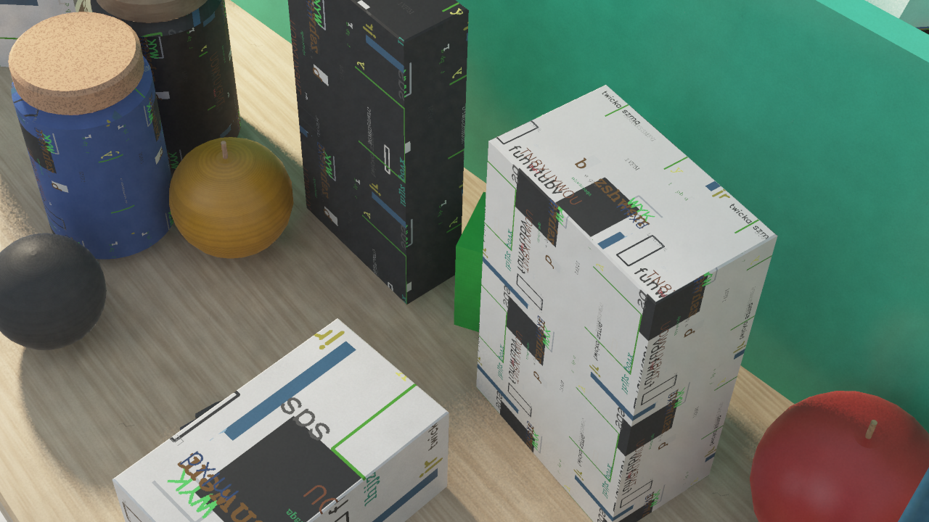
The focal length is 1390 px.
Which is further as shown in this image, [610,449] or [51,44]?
[51,44]

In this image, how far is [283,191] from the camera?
2.305ft

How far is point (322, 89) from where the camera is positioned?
2.176 feet

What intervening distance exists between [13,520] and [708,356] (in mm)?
318

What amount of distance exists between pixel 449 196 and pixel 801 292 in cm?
17.2

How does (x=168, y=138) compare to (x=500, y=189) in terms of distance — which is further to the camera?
(x=168, y=138)

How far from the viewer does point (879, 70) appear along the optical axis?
1.722 ft

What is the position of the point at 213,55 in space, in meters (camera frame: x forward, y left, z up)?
(0.721, 0.130, 0.107)

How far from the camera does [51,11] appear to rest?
789 mm

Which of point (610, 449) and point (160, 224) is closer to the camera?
point (610, 449)

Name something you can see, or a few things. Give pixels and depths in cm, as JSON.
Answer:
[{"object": "box", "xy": [385, 130], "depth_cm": 63.2}]

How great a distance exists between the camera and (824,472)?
566 mm

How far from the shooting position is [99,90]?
0.64 meters

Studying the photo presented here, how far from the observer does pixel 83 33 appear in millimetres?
663

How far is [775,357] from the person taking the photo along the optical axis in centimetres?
66.5

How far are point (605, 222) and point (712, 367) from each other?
8.6 cm

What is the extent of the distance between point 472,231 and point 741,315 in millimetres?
160

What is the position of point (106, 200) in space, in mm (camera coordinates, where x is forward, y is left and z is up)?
(686, 177, 30)
